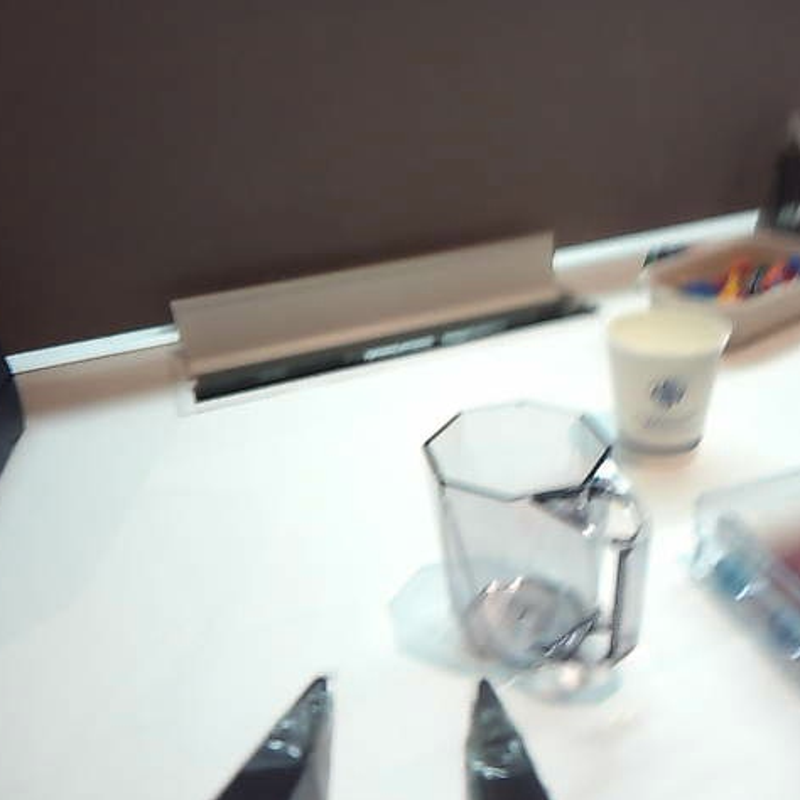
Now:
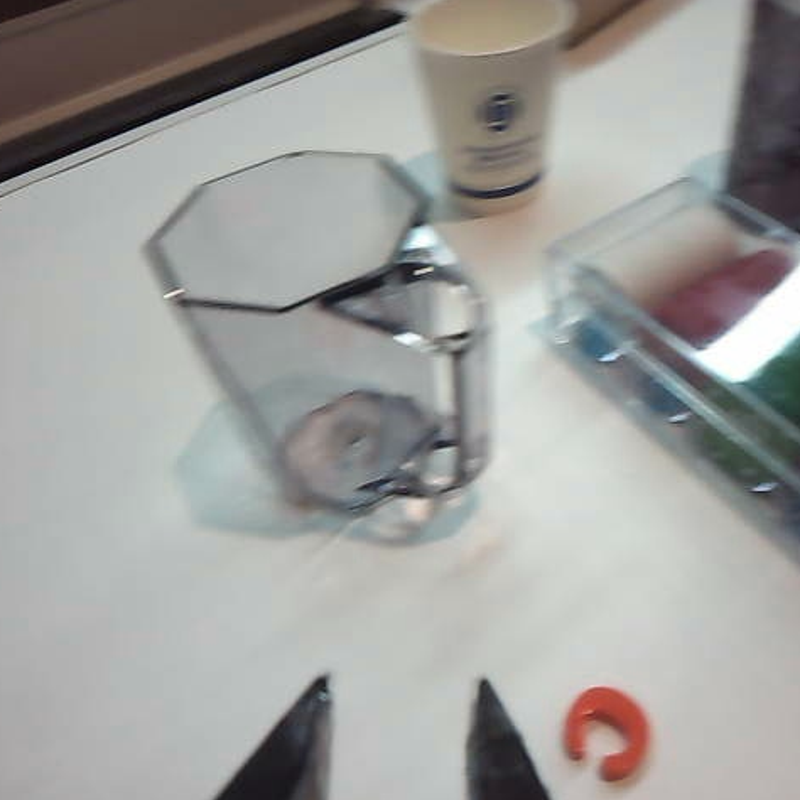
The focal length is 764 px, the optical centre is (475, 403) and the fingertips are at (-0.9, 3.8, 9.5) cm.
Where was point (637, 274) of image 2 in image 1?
[771, 532]
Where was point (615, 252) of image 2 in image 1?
[754, 512]
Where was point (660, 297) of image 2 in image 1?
[790, 554]
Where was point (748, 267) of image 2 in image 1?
out of view
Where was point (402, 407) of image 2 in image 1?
[566, 598]
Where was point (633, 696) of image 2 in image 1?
out of view
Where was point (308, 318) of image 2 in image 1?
[524, 508]
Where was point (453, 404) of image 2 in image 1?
[612, 595]
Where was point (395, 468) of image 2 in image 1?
[559, 639]
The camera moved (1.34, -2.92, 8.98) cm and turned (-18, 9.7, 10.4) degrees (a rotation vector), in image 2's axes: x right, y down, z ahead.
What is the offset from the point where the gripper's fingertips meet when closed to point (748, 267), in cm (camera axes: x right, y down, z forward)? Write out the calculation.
Match in image 1: out of view, so can't triangulate
Depth ≈ 28.4 cm
Right of the camera = (x - centre x) · depth / focal length = (748 - 475) · 28.4 / 764 = 10.1 cm
Down from the camera = (y - centre y) · depth / focal length = (267 - 403) · 28.4 / 764 = -5.1 cm
Offset = (right, down, depth) - fingertips = (10.1, -5.1, 28.4) - (-0.9, 3.8, 9.5) = (11.0, -8.9, 18.9) cm
Would closing now pinch that exact spot? no
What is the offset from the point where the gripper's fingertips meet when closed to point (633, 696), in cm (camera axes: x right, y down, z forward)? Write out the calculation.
Match in image 1: out of view, so can't triangulate
Depth ≈ 22.3 cm
Right of the camera = (x - centre x) · depth / focal length = (633 - 475) · 22.3 / 764 = 4.6 cm
Down from the camera = (y - centre y) · depth / focal length = (696 - 403) · 22.3 / 764 = 8.6 cm
Offset = (right, down, depth) - fingertips = (4.6, 8.6, 22.3) - (-0.9, 3.8, 9.5) = (5.5, 4.8, 12.8) cm
Would closing now pinch that exact spot? no
